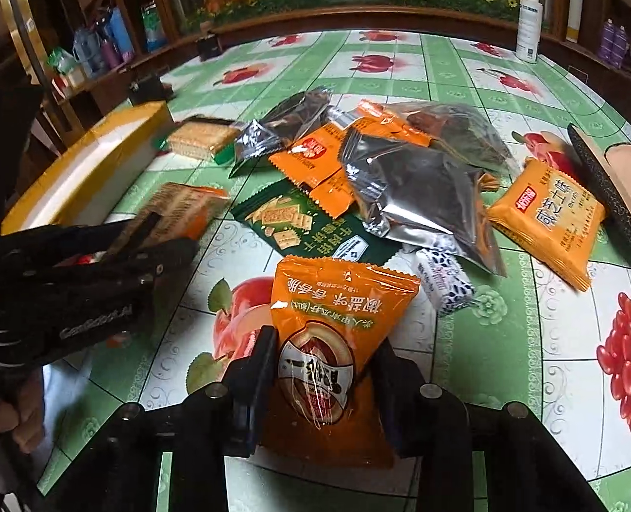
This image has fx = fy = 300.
Operator: Give the 3D distance separating the point at (287, 242) and the table at pixel (542, 334). Report lengths in centimeters. No need to be exact. Leave out the unit.
Robot: 15
Operator: Give the 3D distance separating the orange pouch at pixel (324, 318) and the point at (525, 171). Report lengths in centimeters. No need to be exact. Leave out the unit.
Robot: 18
Operator: Give the 3D distance separating the point at (190, 228) and the point at (510, 40). Report lengths in centimeters. No need to be exact. Leave out the unit.
Robot: 139
Operator: Give the 3D distance separating the point at (142, 127) and the point at (538, 409). Report lengths in centimeters. No need to be exact. Leave out the unit.
Robot: 38
Operator: Compute the depth of the point at (142, 127) in camera coordinates. Report lengths in centimeters. No need to be exact. Leave out the unit.
Robot: 25
Operator: Tell me which of the point at (264, 222) and the table at pixel (542, 334) sits nearer to the lens.
Robot: table at pixel (542, 334)
Operator: Is the orange pouch at pixel (324, 318) out past 20 cm from the camera?
Robot: No.
